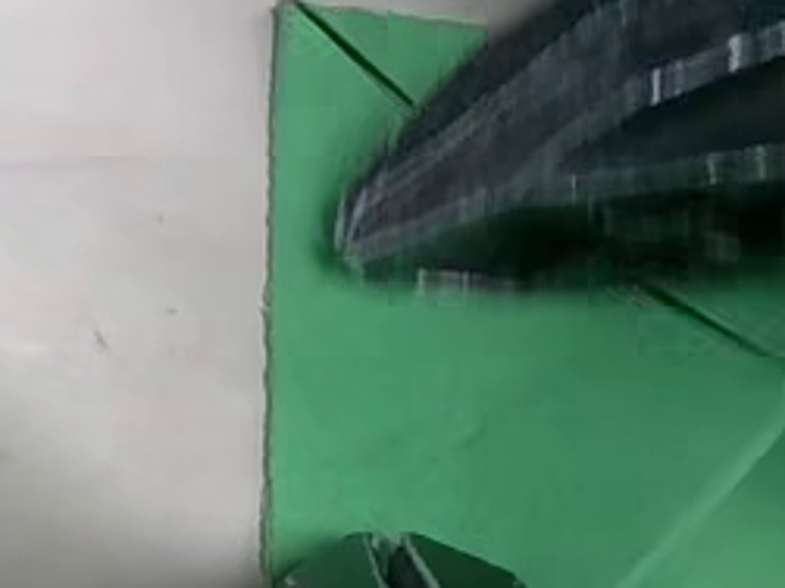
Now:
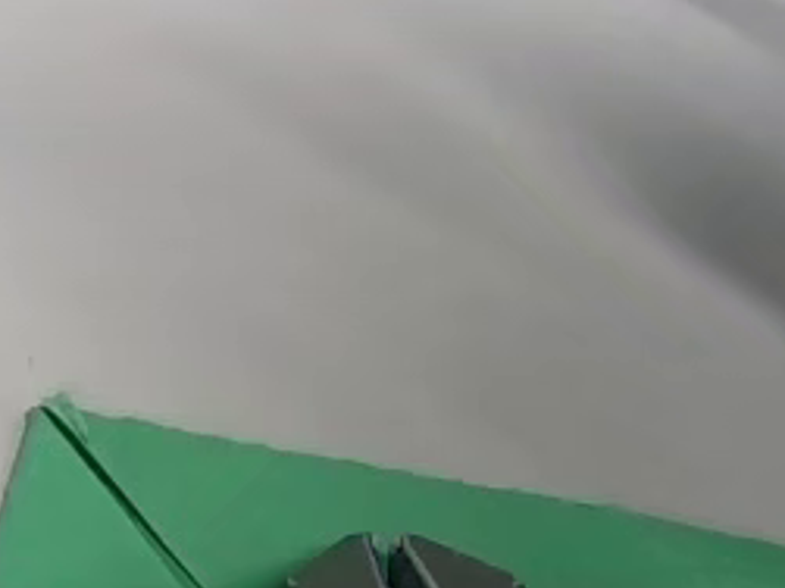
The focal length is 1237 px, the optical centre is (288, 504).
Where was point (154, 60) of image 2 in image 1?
out of view
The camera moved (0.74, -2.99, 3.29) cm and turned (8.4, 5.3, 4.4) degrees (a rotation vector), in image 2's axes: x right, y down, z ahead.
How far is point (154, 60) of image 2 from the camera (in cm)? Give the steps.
In image 1: out of view, so can't triangulate
Depth ~ 14.6 cm
